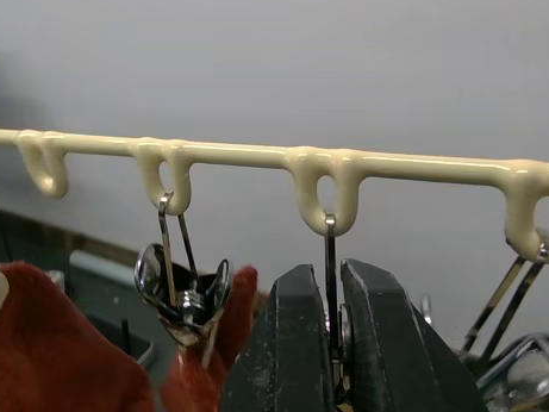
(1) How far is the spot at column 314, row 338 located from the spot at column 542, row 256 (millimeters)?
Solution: Around 70 millimeters, point to point.
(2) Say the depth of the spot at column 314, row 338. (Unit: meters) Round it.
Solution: I'd estimate 0.07 meters.
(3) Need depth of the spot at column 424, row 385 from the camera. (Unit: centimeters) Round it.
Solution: About 6 centimeters.
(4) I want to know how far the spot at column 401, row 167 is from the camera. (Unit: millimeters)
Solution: The spot at column 401, row 167 sits about 105 millimeters away.
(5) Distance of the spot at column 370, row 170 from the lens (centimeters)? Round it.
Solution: The spot at column 370, row 170 sits about 11 centimeters away.
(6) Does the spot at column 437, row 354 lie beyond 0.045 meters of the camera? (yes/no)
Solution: Yes.
